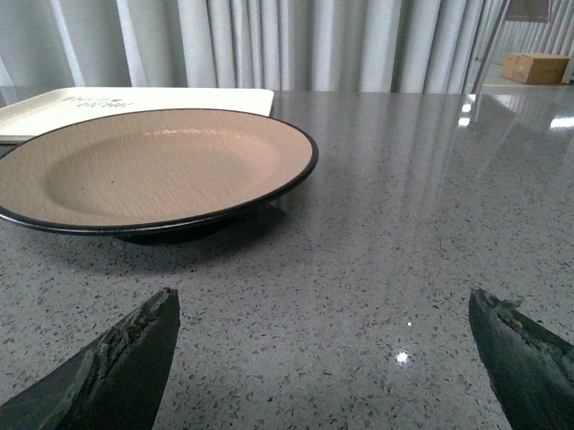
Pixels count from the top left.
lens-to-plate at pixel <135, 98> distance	0.612 meters
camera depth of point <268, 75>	0.685 meters
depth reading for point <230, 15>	0.641 meters
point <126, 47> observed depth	0.672 meters
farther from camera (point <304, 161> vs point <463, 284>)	Point <304, 161>
